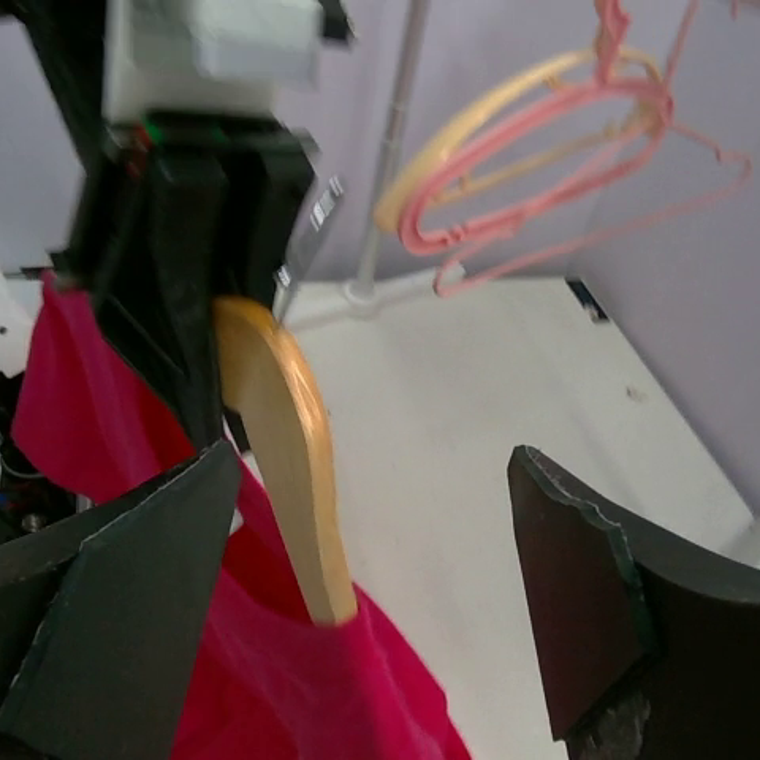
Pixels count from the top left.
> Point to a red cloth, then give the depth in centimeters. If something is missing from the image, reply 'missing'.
(288,681), 24.6 centimeters
